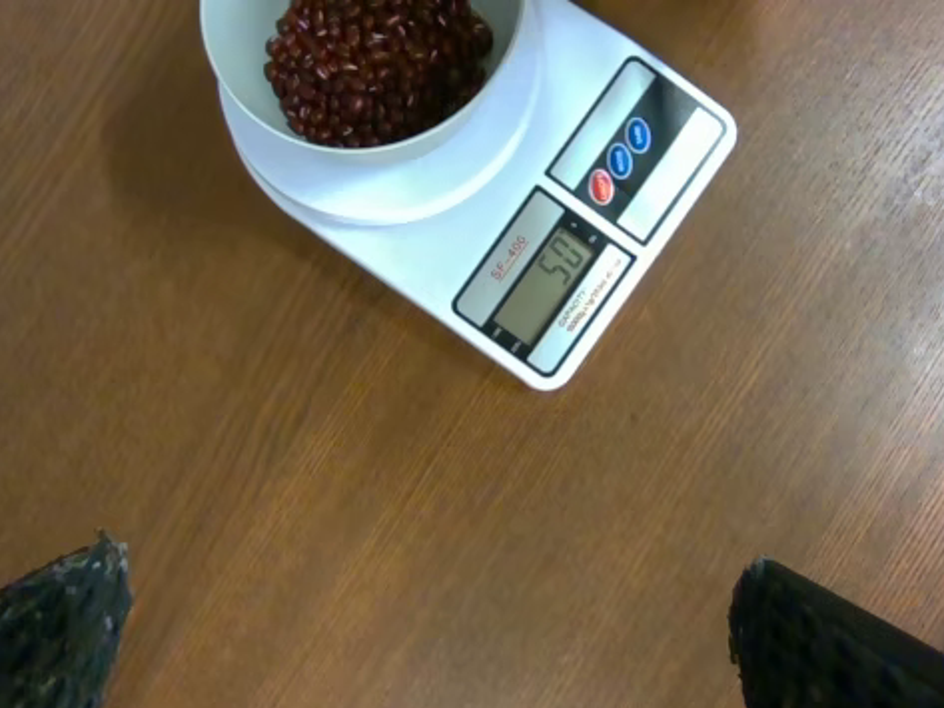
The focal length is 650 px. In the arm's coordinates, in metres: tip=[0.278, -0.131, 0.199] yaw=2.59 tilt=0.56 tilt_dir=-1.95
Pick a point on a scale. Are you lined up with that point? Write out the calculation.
Scale: at (511, 228)
Spot straight below the gripper: (484, 476)
Error right in the image: about 0.012 m
Error up in the image: about 0.112 m
Image right, in the arm's axes = (cos(yaw), sin(yaw)) = (cos(2.59), sin(2.59)) = (-0.852, 0.524)
Image up, in the arm's axes = (-sin(yaw), cos(yaw)) = (-0.524, -0.852)
Move = error right * image right + error up * image up = 0.012 * (-0.852, 0.524) + 0.112 * (-0.524, -0.852) = (-0.069, -0.089) m
Goal = tip + move = (0.278, -0.131) + (-0.069, -0.089) = (0.209, -0.220) m
Length of the move = sqrt((-0.069)^2 + (-0.089)^2) = 0.113 m
Lined up (within 0.02 m)? 0.113 >= 0.02, so no
